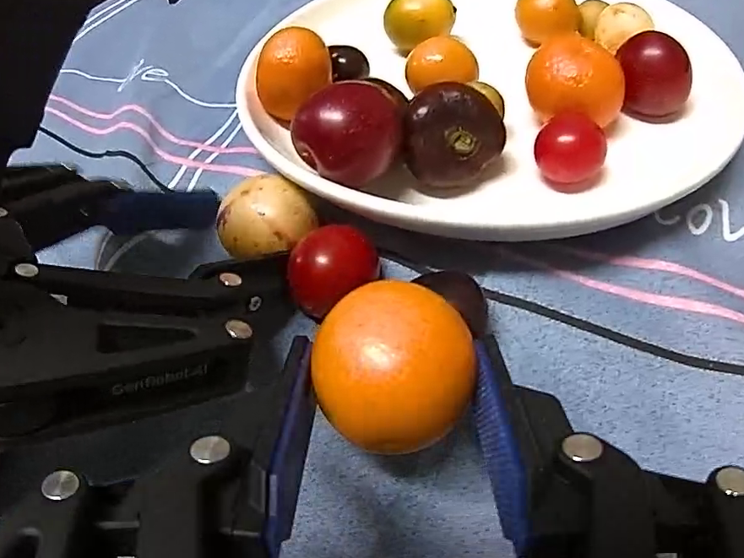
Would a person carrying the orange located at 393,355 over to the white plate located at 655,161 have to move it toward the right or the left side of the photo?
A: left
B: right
B
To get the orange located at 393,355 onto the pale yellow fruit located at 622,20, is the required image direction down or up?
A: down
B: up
B
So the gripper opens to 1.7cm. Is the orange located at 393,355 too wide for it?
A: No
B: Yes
B
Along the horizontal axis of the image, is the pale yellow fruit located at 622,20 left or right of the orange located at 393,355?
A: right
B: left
A
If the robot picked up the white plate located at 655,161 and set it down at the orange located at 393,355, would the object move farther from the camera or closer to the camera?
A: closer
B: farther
A
